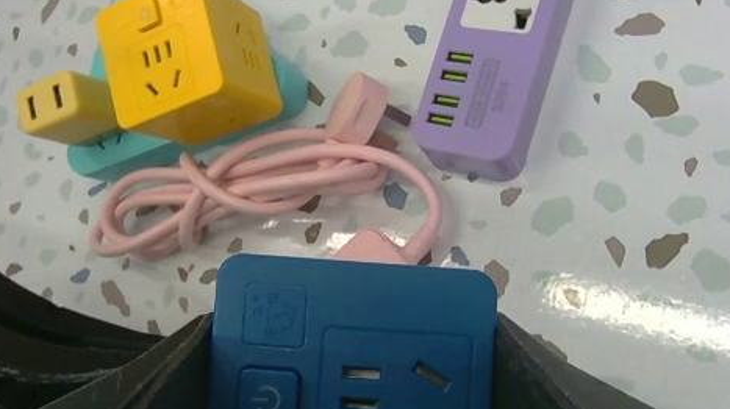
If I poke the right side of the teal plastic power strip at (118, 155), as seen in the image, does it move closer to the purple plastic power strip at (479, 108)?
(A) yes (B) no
(B)

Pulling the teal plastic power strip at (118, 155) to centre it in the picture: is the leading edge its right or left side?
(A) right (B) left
(A)

